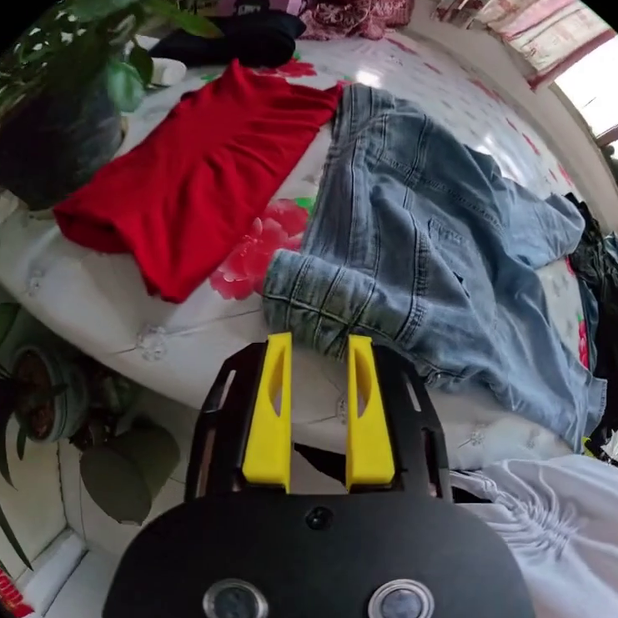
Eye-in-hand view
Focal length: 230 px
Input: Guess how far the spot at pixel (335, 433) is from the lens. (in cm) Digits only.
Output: 18
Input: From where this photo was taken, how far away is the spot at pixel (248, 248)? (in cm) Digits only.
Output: 20
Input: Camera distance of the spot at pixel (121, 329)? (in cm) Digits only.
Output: 16
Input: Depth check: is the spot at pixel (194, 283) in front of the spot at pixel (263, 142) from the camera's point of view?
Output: Yes.
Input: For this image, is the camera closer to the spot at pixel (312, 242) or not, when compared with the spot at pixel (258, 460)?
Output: No.
